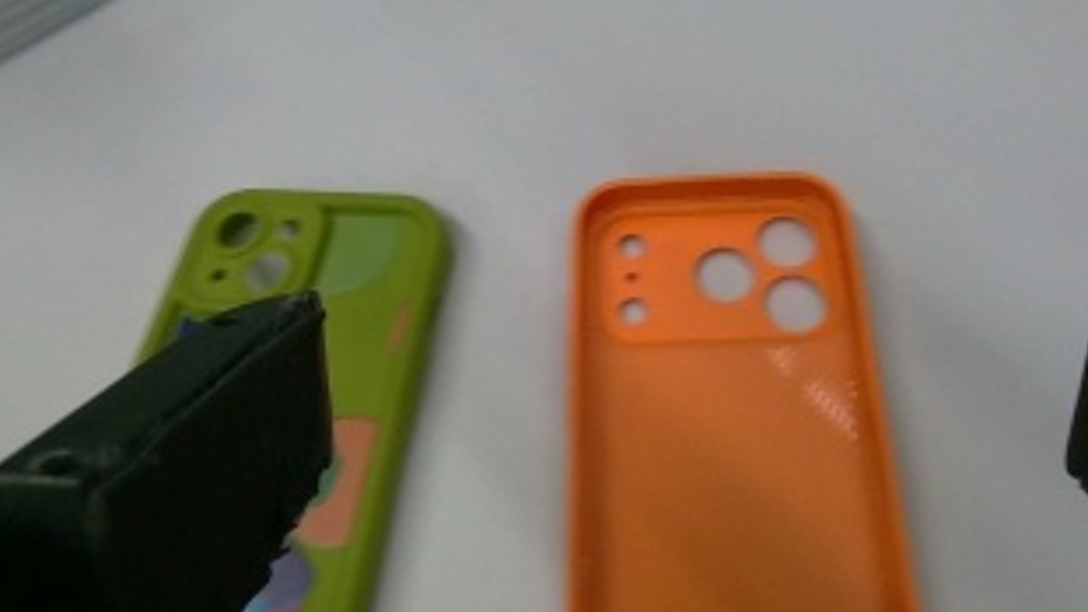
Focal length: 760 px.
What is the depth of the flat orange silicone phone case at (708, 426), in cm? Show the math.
Actual span: about 7.6 cm
Edge pixels: (571, 426), (886, 426)
Apparent span = 886 - 571 = 315 px
Depth = focal length * actual span / apparent span = 760 * 7.6 / 315 = 18.3 cm
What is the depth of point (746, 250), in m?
0.212
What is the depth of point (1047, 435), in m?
0.182
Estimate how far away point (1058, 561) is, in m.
0.168
